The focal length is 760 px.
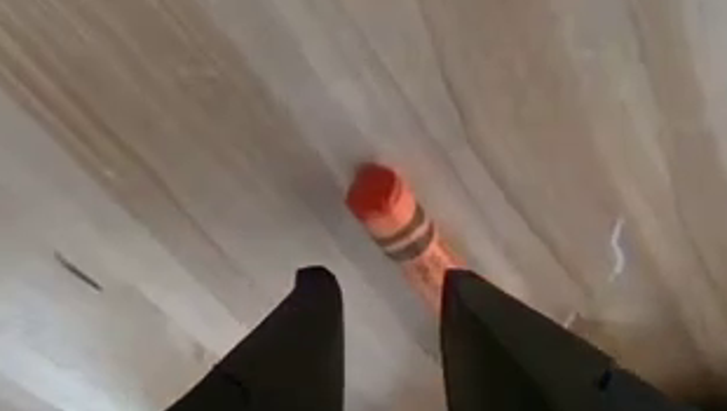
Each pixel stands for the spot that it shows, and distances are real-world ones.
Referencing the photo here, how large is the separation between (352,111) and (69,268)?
0.196 ft

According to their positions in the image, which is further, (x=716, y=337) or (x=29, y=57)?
(x=716, y=337)

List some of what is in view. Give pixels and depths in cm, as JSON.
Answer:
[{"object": "orange crayon", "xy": [392, 231], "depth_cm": 11.1}]

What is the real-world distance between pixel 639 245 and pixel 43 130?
93 mm

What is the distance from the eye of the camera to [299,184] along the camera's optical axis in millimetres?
113

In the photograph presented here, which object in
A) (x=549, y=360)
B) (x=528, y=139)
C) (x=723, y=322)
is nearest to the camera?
(x=549, y=360)

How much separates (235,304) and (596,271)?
0.207 ft

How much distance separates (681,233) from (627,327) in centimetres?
2.8

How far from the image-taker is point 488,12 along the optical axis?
0.090m

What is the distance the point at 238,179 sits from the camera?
0.366 feet

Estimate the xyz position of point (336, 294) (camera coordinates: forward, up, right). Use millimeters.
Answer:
(94, -11, -3)

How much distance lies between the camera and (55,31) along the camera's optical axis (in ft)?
0.296

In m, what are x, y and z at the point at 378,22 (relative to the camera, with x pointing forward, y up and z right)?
(0.091, 0.022, 0.002)

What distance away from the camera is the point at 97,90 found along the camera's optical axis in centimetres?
9.8

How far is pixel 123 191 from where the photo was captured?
0.113m

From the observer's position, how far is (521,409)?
77 millimetres

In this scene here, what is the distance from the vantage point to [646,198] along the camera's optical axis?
0.383 feet

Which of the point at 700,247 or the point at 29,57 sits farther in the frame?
the point at 700,247
